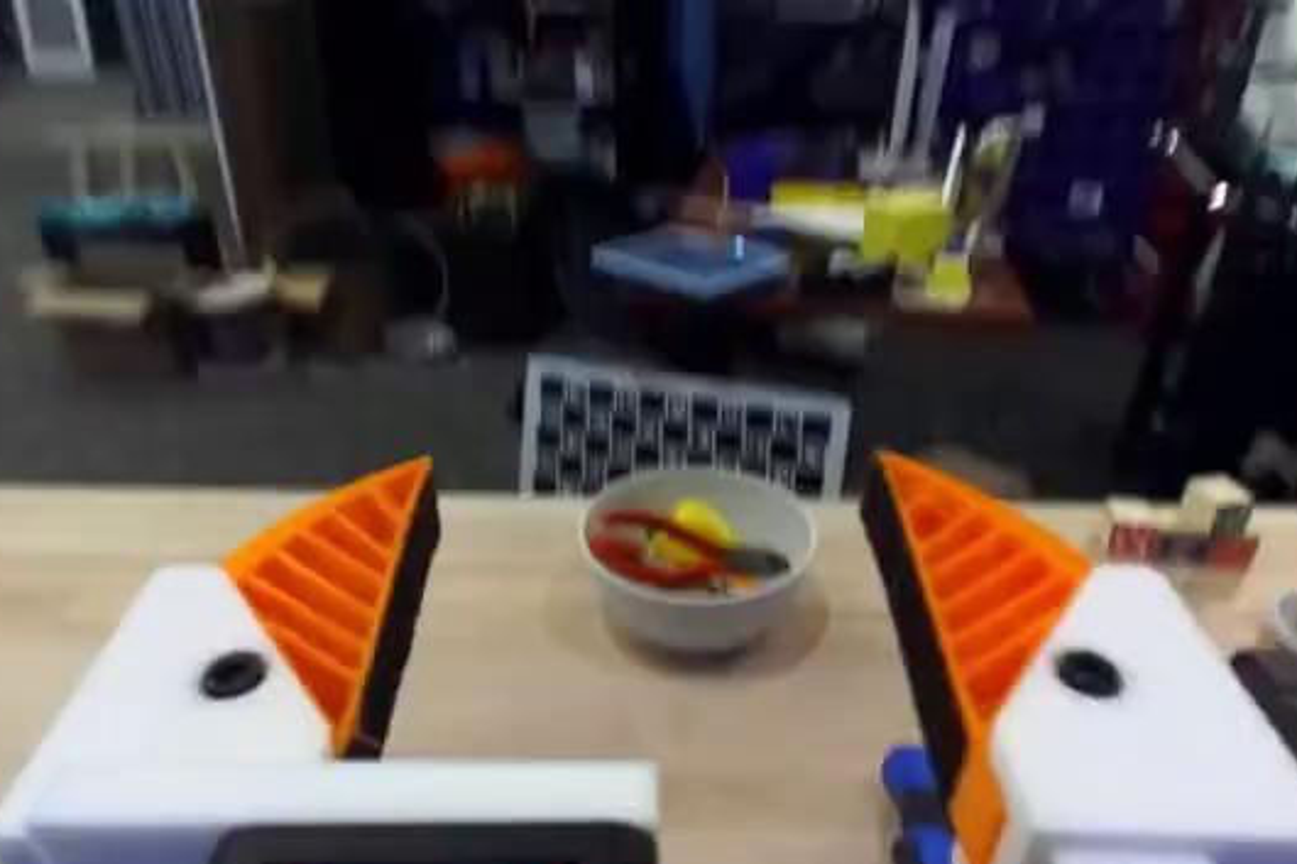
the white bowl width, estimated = 14.4 cm
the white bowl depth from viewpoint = 52.2 cm
